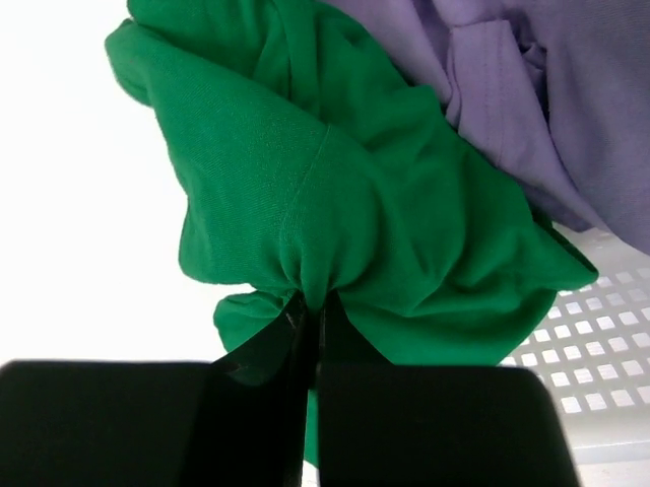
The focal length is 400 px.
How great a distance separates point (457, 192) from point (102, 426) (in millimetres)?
144

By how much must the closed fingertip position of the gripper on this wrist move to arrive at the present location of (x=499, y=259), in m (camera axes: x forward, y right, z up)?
(0.010, 0.072, 0.012)

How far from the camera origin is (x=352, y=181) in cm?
13.5

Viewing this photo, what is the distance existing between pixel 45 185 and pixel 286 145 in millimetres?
266

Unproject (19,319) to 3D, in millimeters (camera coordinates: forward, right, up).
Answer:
(361, -288, -72)

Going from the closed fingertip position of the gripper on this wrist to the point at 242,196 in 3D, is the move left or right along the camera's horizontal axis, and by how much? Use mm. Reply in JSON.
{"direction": "left", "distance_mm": 25}

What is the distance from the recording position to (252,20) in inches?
5.53

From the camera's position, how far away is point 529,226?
0.159 metres

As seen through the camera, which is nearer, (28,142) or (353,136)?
(353,136)

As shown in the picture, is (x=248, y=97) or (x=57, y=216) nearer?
(x=248, y=97)

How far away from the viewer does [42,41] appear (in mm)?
257

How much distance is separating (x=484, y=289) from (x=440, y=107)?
0.254 feet

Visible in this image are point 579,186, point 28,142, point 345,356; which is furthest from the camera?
point 28,142

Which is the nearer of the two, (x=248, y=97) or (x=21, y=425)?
(x=21, y=425)

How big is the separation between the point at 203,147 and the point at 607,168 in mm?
142

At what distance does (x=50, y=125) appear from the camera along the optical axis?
0.917 ft

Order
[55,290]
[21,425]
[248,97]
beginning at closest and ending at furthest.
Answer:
1. [21,425]
2. [248,97]
3. [55,290]

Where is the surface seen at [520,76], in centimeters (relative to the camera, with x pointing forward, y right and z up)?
(14.9, 7.0, 6.2)

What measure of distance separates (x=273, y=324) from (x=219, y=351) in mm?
250

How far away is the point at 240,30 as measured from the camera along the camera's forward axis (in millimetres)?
142

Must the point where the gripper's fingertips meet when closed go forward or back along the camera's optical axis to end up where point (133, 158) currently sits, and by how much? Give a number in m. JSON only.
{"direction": "forward", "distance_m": 0.127}

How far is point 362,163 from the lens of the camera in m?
0.137

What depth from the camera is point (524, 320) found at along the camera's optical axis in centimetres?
17.3

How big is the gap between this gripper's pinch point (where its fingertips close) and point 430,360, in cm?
5.4

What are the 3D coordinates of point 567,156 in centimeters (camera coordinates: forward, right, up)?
(15.0, 8.9, 3.2)

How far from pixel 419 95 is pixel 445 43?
2.7 cm

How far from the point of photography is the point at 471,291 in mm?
164
